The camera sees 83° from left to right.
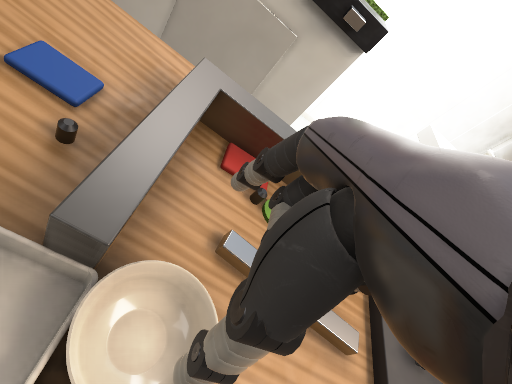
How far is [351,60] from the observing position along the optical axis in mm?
1169

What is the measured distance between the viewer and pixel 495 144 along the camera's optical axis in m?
2.266

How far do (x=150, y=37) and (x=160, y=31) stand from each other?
986 millimetres

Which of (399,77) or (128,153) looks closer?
(128,153)

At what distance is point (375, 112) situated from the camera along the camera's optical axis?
231.2 cm

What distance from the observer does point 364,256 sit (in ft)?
0.215

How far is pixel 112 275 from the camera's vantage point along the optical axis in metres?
0.197

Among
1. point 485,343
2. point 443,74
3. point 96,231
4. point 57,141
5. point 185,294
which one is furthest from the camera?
point 443,74

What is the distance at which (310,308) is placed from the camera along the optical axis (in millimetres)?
81

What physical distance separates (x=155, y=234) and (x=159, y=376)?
11.7cm

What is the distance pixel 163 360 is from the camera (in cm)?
21.8

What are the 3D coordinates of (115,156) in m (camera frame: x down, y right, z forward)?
(-0.027, -0.108, 0.223)

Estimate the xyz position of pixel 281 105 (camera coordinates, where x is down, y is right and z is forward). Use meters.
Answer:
(-0.409, 0.121, 1.367)

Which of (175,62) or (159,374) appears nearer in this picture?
(159,374)

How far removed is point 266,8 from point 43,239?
117.7cm

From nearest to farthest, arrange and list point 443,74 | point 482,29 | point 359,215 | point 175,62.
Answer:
point 359,215 → point 175,62 → point 482,29 → point 443,74

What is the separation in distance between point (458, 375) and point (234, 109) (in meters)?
0.356

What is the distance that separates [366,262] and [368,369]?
0.361 metres

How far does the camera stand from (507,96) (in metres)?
2.032

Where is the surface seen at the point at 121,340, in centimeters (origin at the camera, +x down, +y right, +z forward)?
(10.8, -9.8, 21.0)

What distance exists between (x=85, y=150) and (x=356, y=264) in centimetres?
28.2

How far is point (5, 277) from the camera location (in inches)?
7.57

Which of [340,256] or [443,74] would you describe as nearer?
[340,256]
